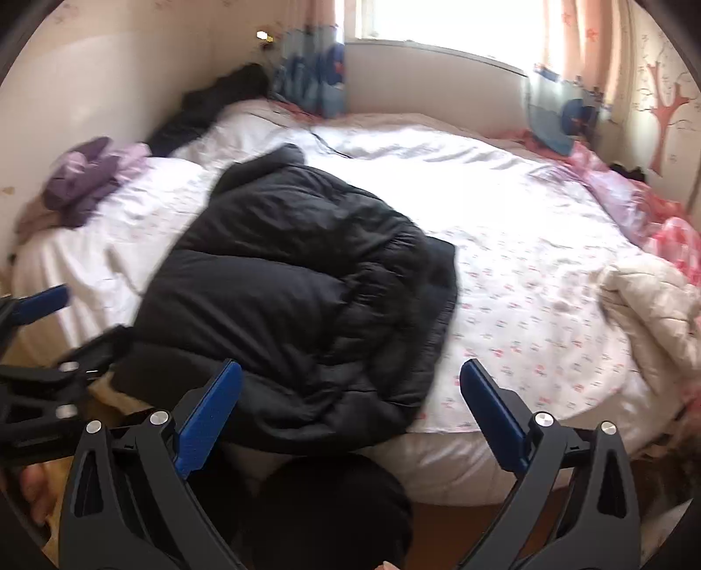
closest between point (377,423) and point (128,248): Point (377,423)
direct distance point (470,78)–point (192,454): 1386 mm
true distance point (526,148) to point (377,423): 1269 mm
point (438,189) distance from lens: 669 mm
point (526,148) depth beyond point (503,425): 831 mm
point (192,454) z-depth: 63 mm
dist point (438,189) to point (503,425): 701 mm
